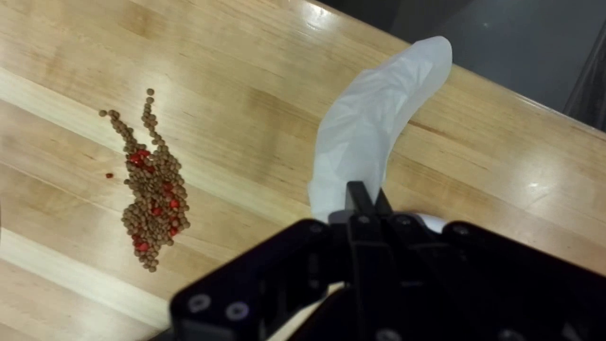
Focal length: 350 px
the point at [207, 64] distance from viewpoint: 32 centimetres
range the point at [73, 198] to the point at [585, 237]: 48 centimetres
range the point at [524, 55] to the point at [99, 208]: 120 centimetres
